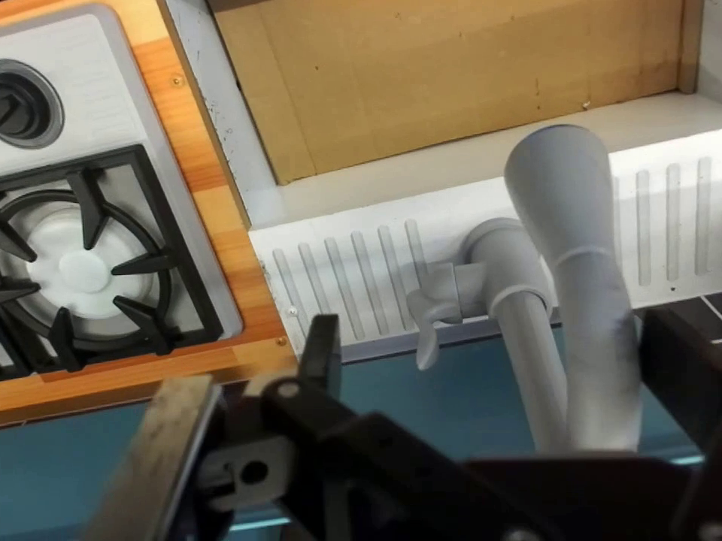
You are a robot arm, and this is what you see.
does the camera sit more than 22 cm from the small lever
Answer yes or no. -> Yes.
